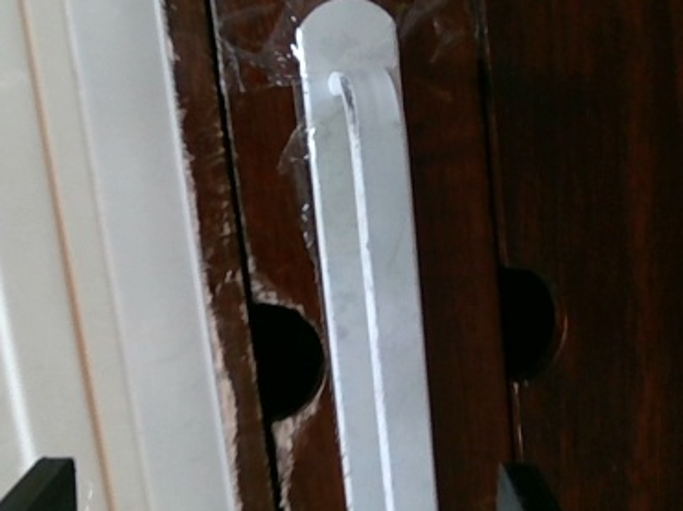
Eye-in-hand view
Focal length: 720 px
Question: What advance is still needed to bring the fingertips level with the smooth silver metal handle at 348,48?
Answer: Approx. 2 in.

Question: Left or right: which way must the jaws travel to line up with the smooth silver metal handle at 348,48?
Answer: Right.

